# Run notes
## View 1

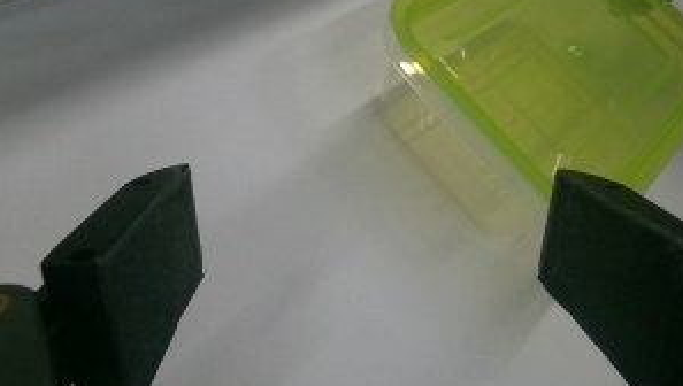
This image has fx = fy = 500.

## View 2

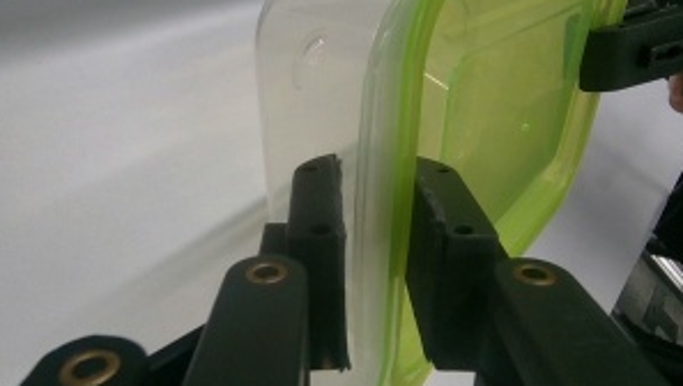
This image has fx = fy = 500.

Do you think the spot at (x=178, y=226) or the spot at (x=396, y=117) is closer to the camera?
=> the spot at (x=396, y=117)
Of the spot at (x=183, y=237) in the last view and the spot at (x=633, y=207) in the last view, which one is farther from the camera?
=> the spot at (x=633, y=207) in the last view
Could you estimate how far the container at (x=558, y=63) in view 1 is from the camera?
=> 20.4 centimeters
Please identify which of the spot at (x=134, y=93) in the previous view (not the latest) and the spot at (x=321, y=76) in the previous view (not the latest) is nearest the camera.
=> the spot at (x=134, y=93) in the previous view (not the latest)
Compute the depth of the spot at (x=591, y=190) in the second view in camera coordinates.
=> 30.8 centimeters
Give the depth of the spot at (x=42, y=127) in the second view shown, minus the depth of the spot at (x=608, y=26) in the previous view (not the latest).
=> -6.6 centimeters
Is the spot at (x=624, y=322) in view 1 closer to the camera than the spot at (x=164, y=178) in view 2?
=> yes
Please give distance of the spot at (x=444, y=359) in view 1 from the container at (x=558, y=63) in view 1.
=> 12.6 centimeters
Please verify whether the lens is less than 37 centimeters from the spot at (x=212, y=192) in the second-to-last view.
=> yes
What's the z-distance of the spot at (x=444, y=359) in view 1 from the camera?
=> 17.4 centimeters
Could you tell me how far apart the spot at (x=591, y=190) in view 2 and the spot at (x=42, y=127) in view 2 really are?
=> 29.2 centimeters
